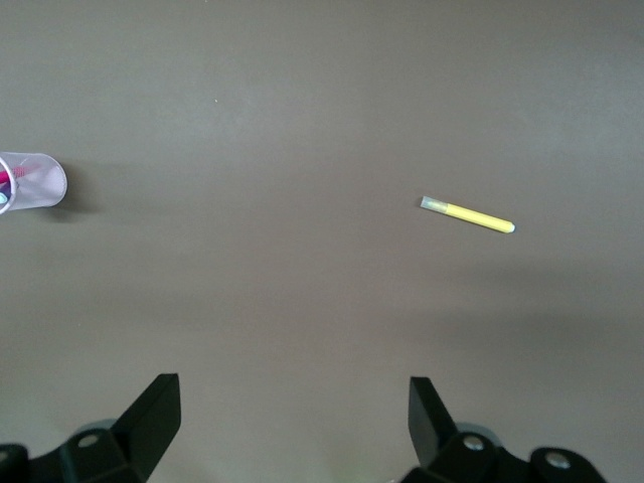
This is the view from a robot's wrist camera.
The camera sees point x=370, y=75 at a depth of 0.529 m.
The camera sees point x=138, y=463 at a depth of 0.116 m.
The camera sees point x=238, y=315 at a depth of 0.615 m.
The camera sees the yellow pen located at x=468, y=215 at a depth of 0.543 m.
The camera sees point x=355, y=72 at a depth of 0.530 m.
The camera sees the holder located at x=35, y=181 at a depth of 0.556 m.
